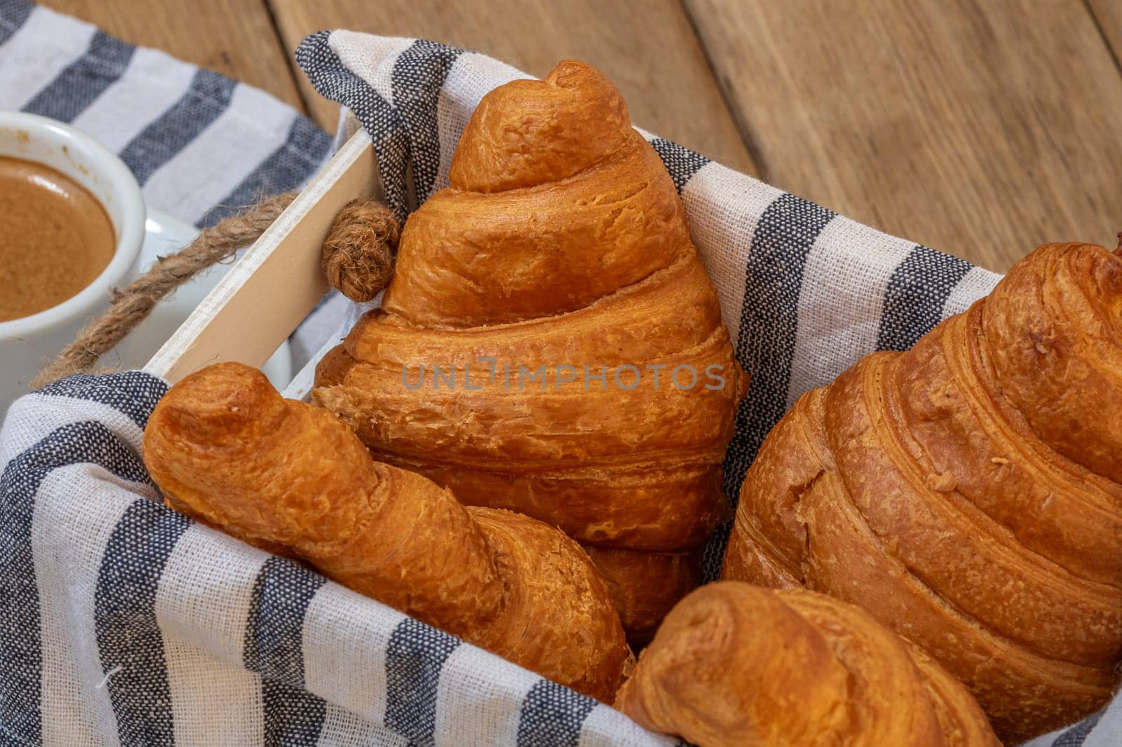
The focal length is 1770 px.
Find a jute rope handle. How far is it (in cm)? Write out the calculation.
Location: (220, 242)
Edges: (31, 380), (395, 222)
Apparent size = √((395 − 31)² + (380 − 222)²) = 397 px
Real size ≈ 8.5 cm
Depth = focal length × real size / apparent size = 1770 × 8.5 / 397 = 37.9 cm
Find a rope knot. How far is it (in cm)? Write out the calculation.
Location: (360, 249)
Edges: (350, 298), (372, 200)
Apparent size = √((372 − 350)² + (298 − 200)²) = 100 px
Real size ≈ 2.1 cm
Depth = focal length × real size / apparent size = 1770 × 2.1 / 100 = 37.2 cm
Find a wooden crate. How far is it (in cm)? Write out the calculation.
Location: (274, 277)
Edges: (173, 382), (373, 147)
Apparent size = √((373 − 173)² + (382 − 147)²) = 309 px
Real size ≈ 6.6 cm
Depth = focal length × real size / apparent size = 1770 × 6.6 / 309 = 37.8 cm
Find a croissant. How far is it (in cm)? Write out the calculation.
Location: (555, 339)
Edges: (491, 92), (631, 626)
Apparent size = √((631 − 491)² + (626 − 92)²) = 552 px
Real size ≈ 11.2 cm
Depth = focal length × real size / apparent size = 1770 × 11.2 / 552 = 35.9 cm
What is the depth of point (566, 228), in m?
0.353
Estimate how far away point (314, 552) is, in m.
0.322
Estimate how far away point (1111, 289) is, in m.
0.317
